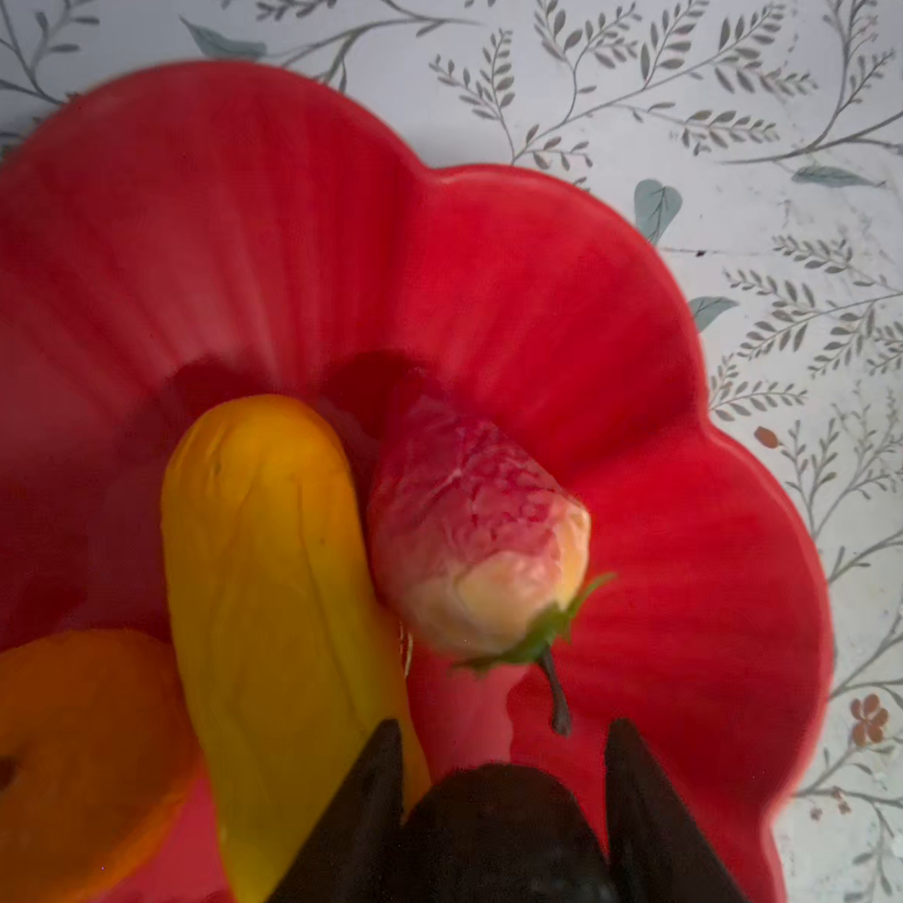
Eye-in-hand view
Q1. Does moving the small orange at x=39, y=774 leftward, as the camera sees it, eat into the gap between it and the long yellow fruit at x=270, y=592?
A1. no

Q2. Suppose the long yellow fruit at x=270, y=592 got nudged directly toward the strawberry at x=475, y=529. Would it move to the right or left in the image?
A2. right

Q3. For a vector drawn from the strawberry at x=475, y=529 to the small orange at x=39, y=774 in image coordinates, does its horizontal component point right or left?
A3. left

